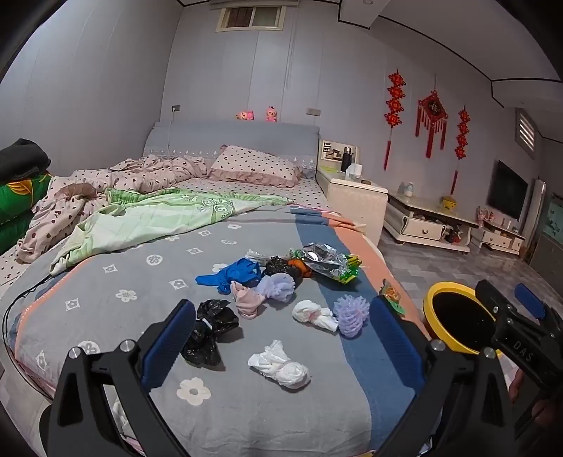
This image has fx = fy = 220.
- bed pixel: (x=141, y=309)
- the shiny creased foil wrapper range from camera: 47 cm
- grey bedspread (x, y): (x=116, y=281)
